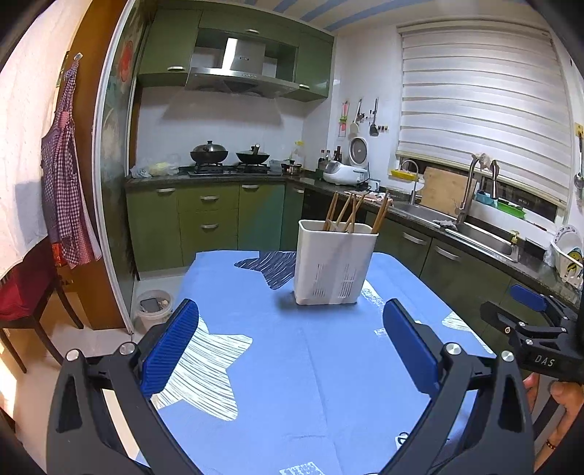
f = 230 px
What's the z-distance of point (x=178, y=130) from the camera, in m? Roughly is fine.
1.7 m
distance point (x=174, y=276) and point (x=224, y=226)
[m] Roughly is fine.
0.6 m
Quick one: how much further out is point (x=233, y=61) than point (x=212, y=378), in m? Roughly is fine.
1.2 m
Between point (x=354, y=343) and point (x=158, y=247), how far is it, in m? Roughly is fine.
1.6 m
